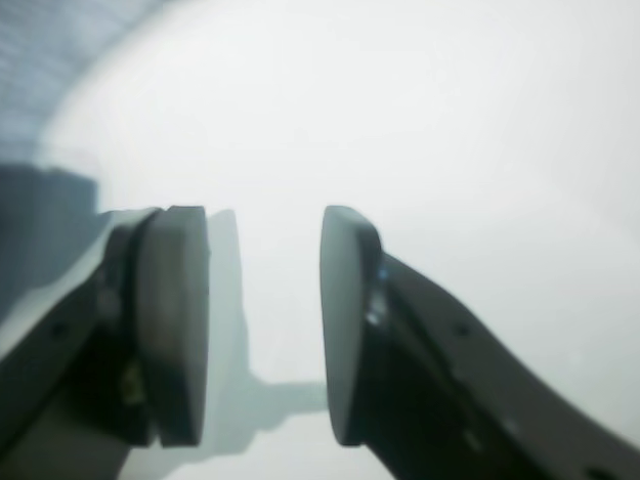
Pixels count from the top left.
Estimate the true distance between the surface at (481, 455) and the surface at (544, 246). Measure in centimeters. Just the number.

15.0

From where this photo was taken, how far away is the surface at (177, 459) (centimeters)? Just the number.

18.0

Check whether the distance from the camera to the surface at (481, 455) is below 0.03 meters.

no

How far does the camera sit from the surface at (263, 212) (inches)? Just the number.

6.2

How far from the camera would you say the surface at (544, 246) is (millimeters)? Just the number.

199

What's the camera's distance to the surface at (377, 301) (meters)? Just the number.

0.084

